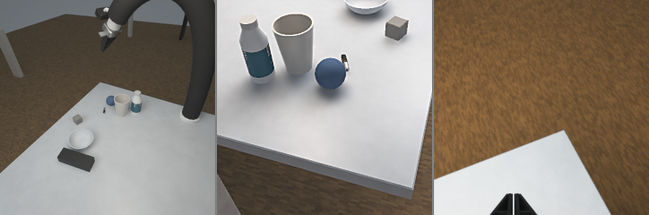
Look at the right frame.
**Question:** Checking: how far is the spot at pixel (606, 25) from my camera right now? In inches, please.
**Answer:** Approximately 69.0 inches.

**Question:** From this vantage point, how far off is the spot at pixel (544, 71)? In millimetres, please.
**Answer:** Looks like 1481 millimetres.

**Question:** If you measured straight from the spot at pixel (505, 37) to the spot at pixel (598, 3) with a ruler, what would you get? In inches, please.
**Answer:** I get 33.8 inches.

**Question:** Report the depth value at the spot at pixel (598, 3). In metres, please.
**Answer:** Looks like 1.889 metres.

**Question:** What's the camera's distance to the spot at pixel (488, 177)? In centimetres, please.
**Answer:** About 40.4 centimetres from the camera.

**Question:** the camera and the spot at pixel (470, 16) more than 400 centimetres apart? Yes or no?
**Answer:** no

